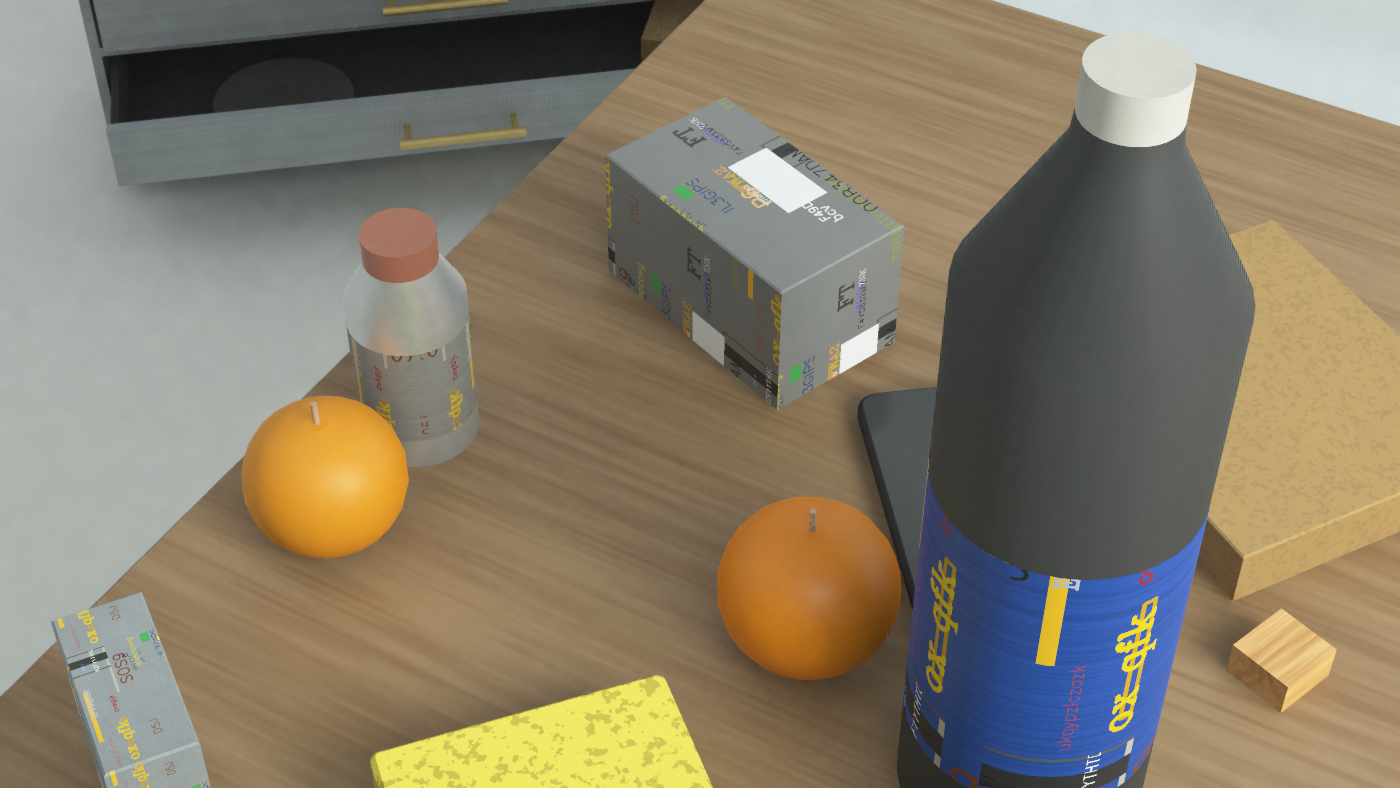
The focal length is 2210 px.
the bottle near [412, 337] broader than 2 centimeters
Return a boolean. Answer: true
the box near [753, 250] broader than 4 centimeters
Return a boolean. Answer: true
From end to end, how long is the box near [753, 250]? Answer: approximately 14.1 centimeters
